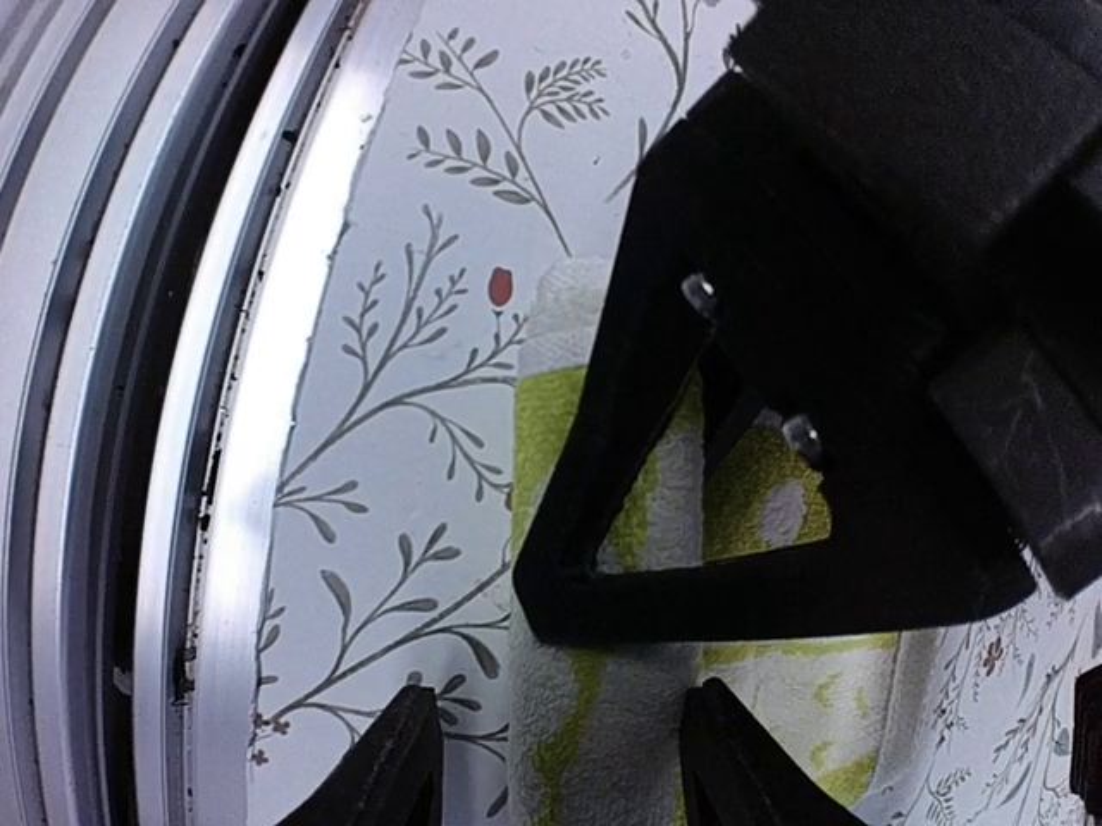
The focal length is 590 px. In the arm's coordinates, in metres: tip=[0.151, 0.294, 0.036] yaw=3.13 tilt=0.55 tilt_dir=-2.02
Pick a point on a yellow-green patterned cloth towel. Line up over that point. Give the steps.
Yellow-green patterned cloth towel: pixel (594, 715)
Where the gripper would land: (555, 700)
Offset right in the picture ≈ 0.007 m
Offset up in the picture ≈ -0.003 m
Picture right, in the arm's axes = (cos(yaw), sin(yaw)) = (cos(3.13), sin(3.13)) = (-1.000, 0.012)
Picture up, in the arm's axes = (-sin(yaw), cos(yaw)) = (-0.012, -1.000)
Move = offset right * picture right + offset up * picture up = 0.007 * (-1.000, 0.012) + (-0.003) * (-0.012, -1.000) = (-0.007, 0.003) m
Target = tip + move = (0.151, 0.294) + (-0.007, 0.003) = (0.144, 0.297) m
Length of the move = sqrt((-0.007)^2 + 0.003^2) = 0.008 m
Lined up already (within 0.02 m)? 0.008 < 0.02, so yes
